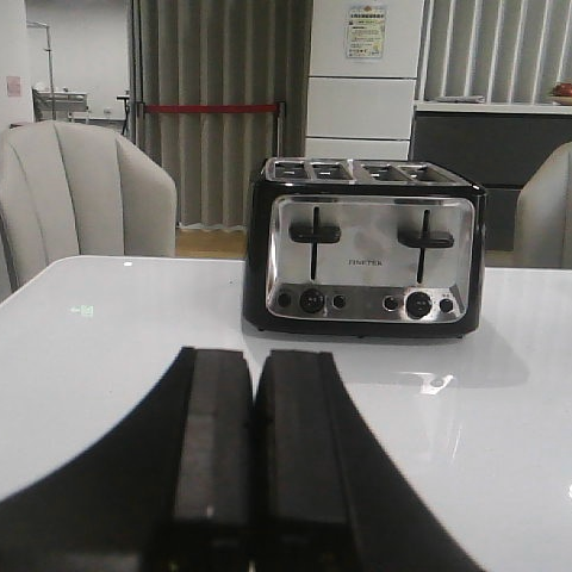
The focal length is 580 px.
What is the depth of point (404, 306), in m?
0.634
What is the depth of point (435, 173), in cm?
72.2
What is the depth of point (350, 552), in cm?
7.0
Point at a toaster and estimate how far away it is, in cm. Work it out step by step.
Location: (364, 247)
Edges: (247, 242), (483, 252)
Size in the image = sqrt((483 - 247)^2 + (252 - 242)^2) = 236 px
Actual size ≈ 25.2 cm
Depth = focal length * actual size / size in the image = 580 * 25.2 / 236 = 61.9 cm
